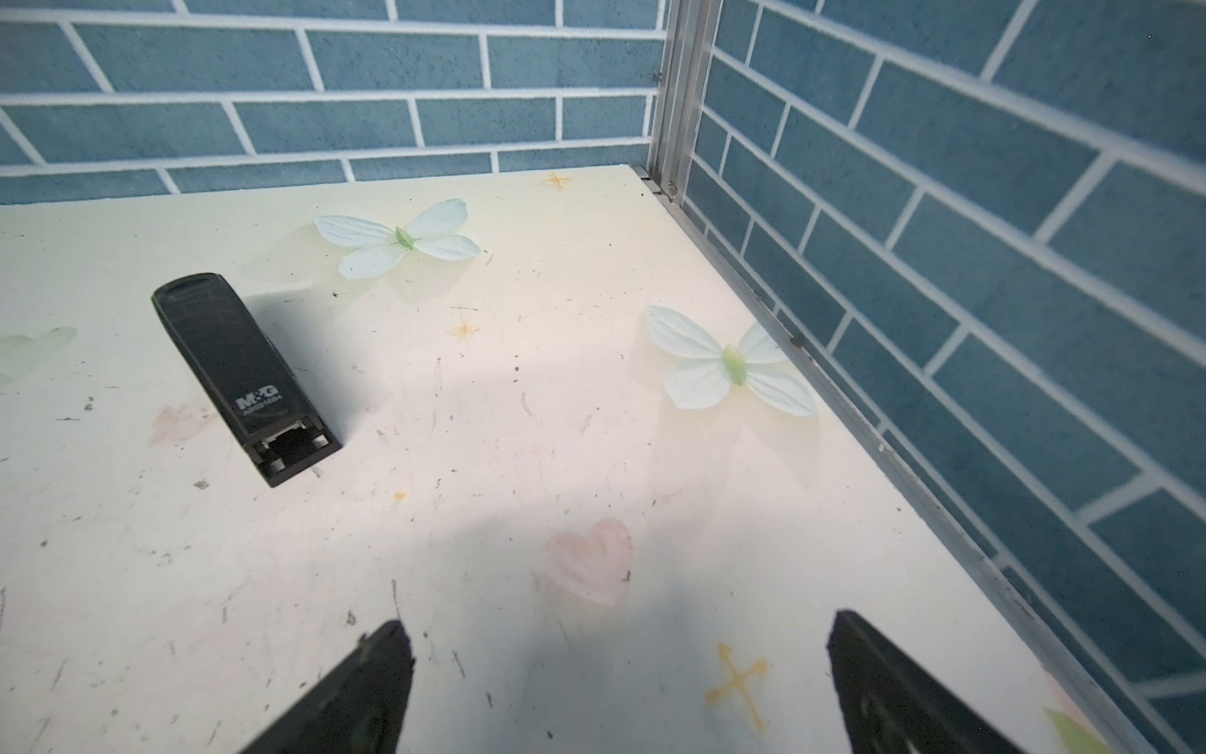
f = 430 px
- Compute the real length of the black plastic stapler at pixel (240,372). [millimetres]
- 102 millimeters.
